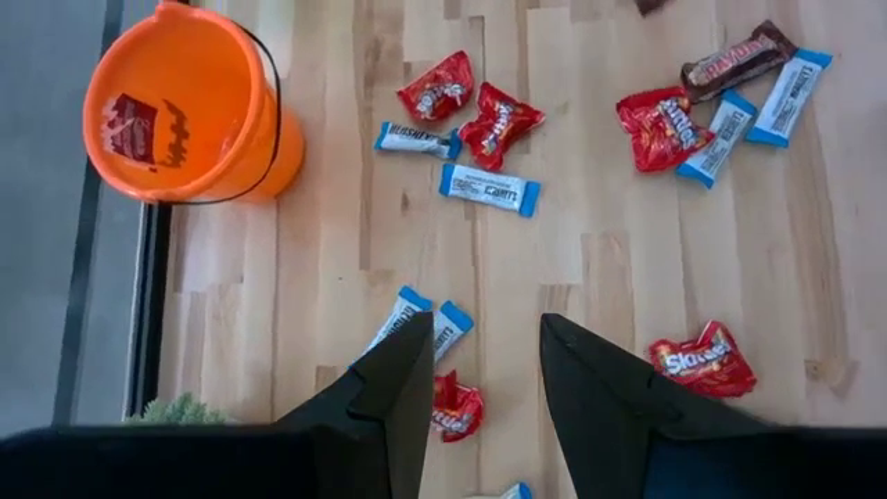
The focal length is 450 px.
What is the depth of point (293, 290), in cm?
46.8
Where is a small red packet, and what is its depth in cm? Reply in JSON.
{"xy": [670, 137], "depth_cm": 39.9}
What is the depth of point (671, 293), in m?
0.40
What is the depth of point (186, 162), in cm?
45.9
